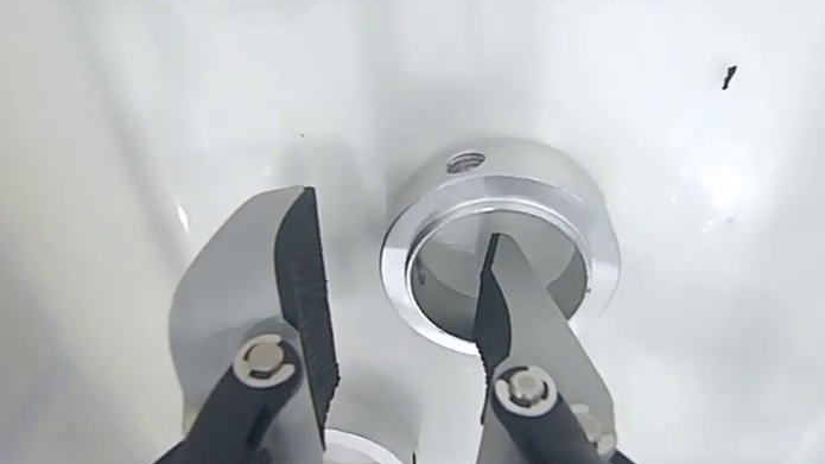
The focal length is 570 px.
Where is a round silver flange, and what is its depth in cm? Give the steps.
Position in the image: (515, 188)
Edges: (381, 273), (605, 206)
Apparent size = √((605 − 381)² + (273 − 206)²) = 234 px
Real size ≈ 4.7 cm
Depth = focal length × real size ÷ apparent size = 570 × 4.7 ÷ 234 = 11.4 cm
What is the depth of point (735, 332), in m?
0.14
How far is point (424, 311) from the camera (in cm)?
12.5
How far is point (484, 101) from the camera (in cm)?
11.0
